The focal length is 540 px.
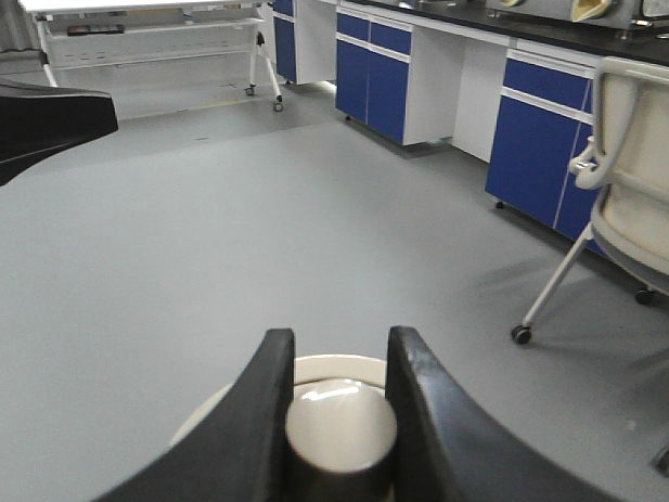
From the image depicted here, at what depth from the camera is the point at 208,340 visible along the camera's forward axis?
1622 millimetres

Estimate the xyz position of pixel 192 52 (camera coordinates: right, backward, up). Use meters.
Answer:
(-0.910, -3.439, 1.273)

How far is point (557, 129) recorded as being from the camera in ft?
6.299

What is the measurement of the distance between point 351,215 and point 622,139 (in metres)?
1.317

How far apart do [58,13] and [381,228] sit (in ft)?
6.721

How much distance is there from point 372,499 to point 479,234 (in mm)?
2192

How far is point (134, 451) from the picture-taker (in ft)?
4.221

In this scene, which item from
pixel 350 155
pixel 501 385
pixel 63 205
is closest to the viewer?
pixel 501 385

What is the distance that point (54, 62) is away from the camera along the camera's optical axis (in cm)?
308.5

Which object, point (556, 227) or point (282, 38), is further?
point (282, 38)

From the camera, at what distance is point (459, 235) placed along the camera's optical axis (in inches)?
86.30

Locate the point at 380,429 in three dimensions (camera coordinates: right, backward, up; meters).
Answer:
(0.008, -0.099, -0.032)

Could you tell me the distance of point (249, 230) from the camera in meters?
2.223

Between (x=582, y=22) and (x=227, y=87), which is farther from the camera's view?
(x=227, y=87)

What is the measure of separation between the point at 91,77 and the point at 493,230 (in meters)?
2.678

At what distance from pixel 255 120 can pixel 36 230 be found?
165.7cm

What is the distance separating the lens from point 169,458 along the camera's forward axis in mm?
75

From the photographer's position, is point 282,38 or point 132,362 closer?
point 132,362

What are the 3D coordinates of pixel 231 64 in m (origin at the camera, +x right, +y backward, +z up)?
(-0.727, -3.783, 1.318)

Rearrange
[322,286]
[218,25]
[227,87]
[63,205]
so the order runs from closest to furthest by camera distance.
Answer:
[322,286] < [63,205] < [218,25] < [227,87]

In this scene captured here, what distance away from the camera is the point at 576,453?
128.6 cm

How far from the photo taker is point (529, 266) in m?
2.000

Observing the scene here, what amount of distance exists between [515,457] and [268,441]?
3.4cm
